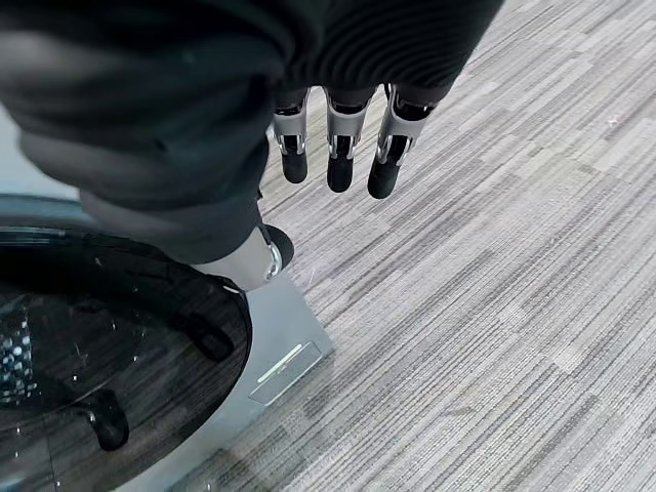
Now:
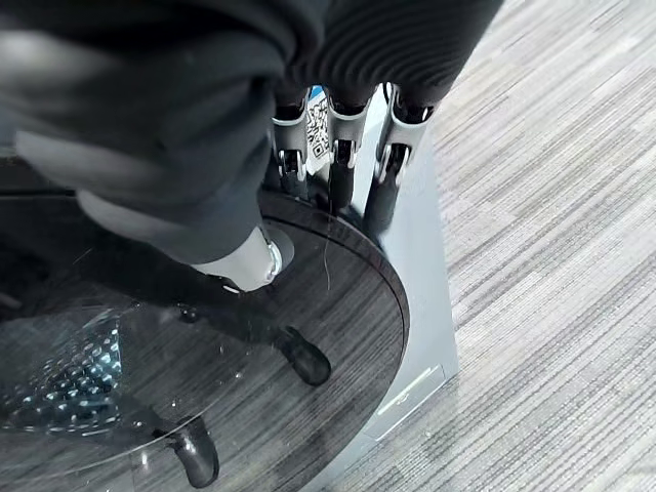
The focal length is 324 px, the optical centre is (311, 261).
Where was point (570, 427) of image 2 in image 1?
[407, 385]
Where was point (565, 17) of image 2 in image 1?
hidden
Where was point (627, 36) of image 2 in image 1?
[493, 80]
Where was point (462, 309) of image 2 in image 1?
[344, 299]
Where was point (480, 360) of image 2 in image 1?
[352, 338]
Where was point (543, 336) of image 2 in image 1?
[397, 319]
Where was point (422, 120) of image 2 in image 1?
on the gripper
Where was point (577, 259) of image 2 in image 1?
[427, 260]
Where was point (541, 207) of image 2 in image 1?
[409, 219]
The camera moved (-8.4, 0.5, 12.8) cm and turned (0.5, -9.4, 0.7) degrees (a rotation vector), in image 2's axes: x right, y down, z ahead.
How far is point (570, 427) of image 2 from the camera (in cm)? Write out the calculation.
In image 1: (407, 385)
Lens distortion: small
With the camera's turn undone = (407, 385) rotated by (-0.5, 9.4, -0.7) degrees = (471, 395)
Parallax in x = 471 - 570 = -99 px
Pixels from centre = 471 - 311 = 160 px
Depth = (focal length * move right - pixels from centre * move ahead) / parallax = (324 * (-8.4) - 160 * 12.8) / (-99) = (-2721.6 - 2048) / (-99) = -4769.6 / (-99) = 48.2 cm
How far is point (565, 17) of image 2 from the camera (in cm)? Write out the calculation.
In image 1: hidden, so can't triangulate
Depth by eye ~ 98.4 cm
